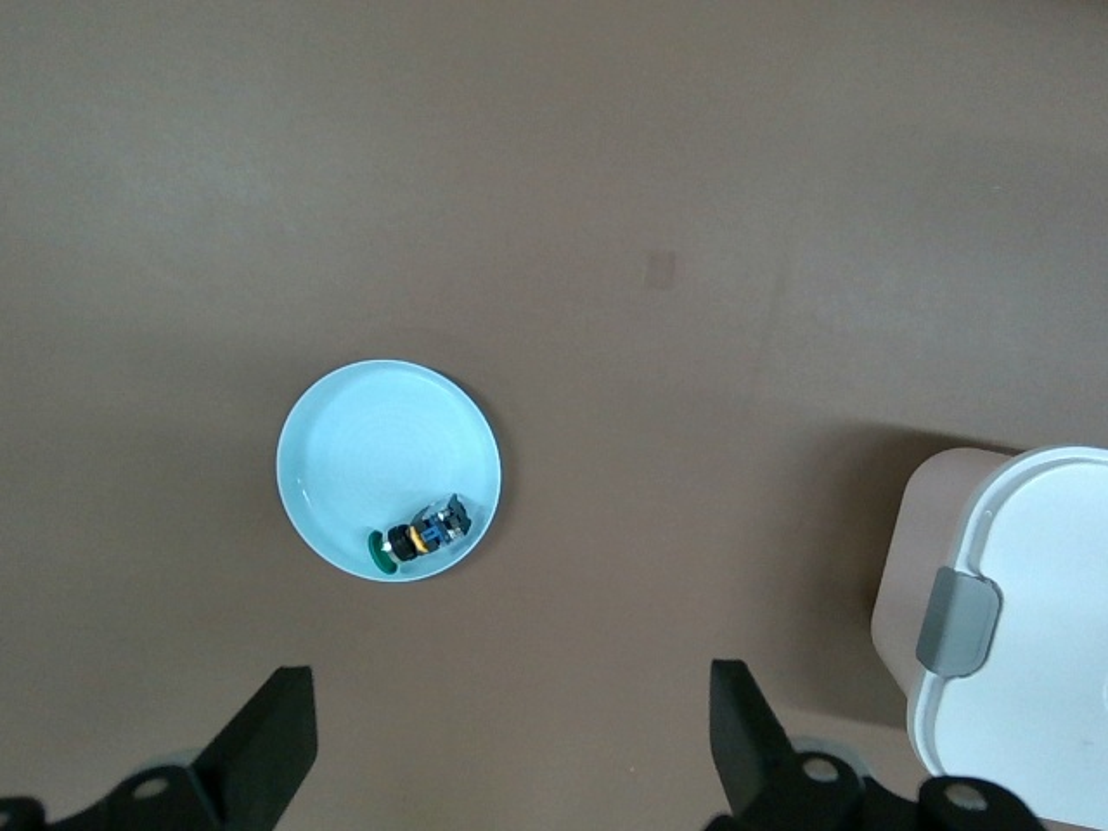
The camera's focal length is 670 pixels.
Let's figure out how wide the blue plate is.
about 0.188 m
distance camera the box
about 0.401 m
